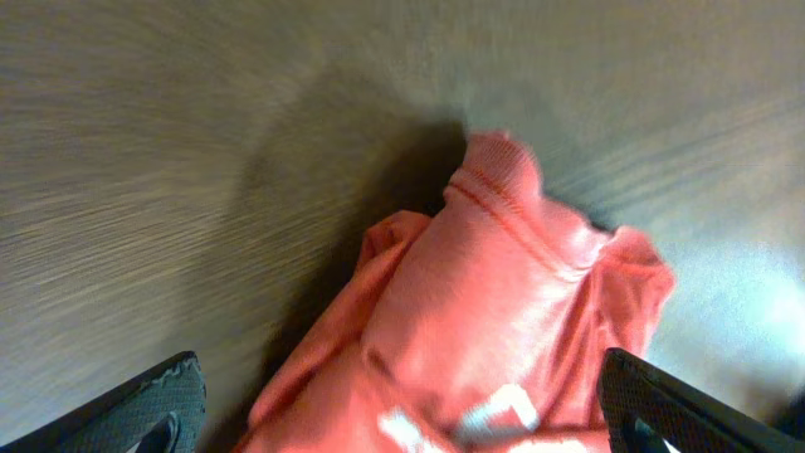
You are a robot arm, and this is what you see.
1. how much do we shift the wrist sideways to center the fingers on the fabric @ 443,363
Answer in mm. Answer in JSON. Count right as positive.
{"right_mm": 13}
